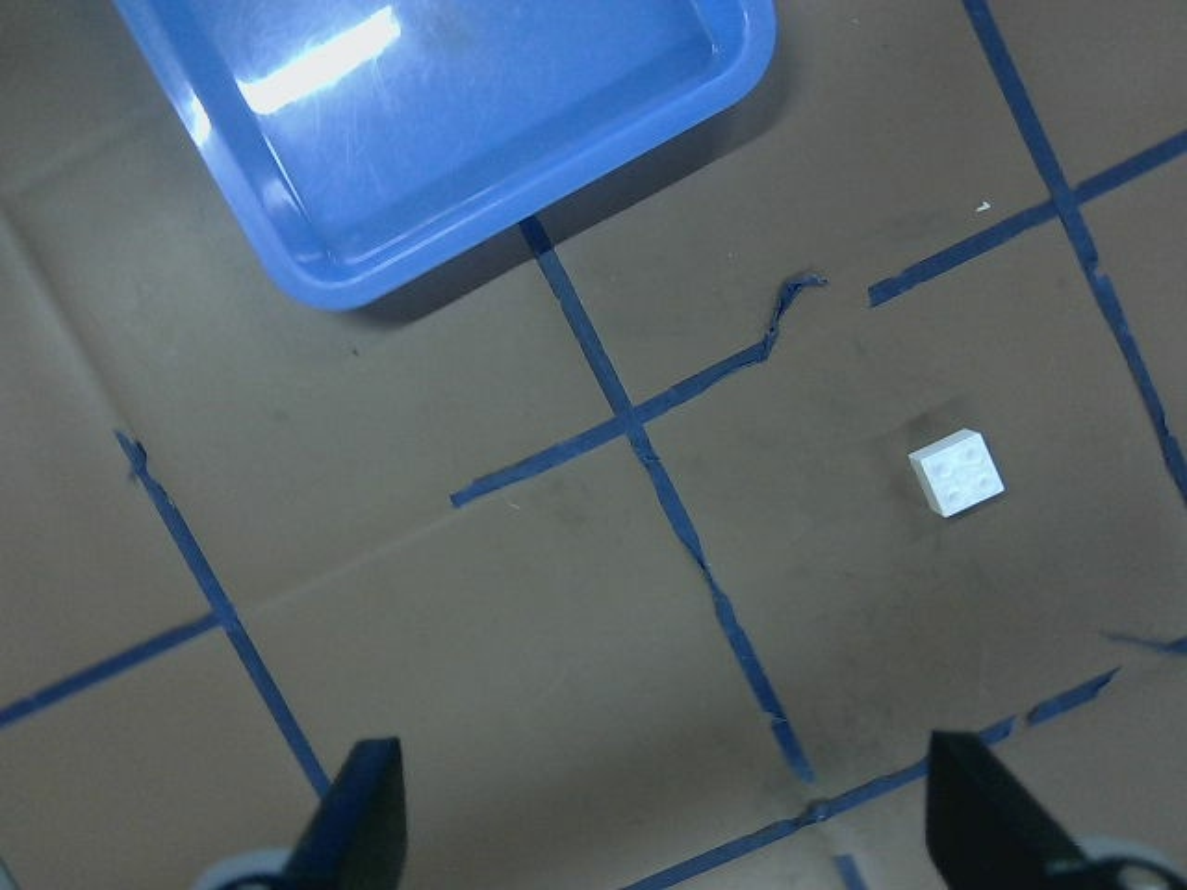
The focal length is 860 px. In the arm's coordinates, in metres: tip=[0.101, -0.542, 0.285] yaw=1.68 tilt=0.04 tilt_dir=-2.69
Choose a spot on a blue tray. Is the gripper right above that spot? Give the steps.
Blue tray: pixel (373, 134)
Where the gripper would land: (629, 514)
Offset right in the image: about -0.124 m
Offset up in the image: about 0.195 m
Image right, in the arm's axes = (cos(yaw), sin(yaw)) = (cos(1.68), sin(1.68)) = (-0.109, 0.994)
Image up, in the arm's axes = (-sin(yaw), cos(yaw)) = (-0.994, -0.109)
Move = offset right * image right + offset up * image up = -0.124 * (-0.109, 0.994) + 0.195 * (-0.994, -0.109) = (-0.180, -0.145) m
Target = tip + move = (0.101, -0.542) + (-0.180, -0.145) = (-0.079, -0.687) m
Length of the move = sqrt((-0.180)^2 + (-0.145)^2) = 0.231 m
Lined up (within 0.02 m)? 0.231 >= 0.02, so no
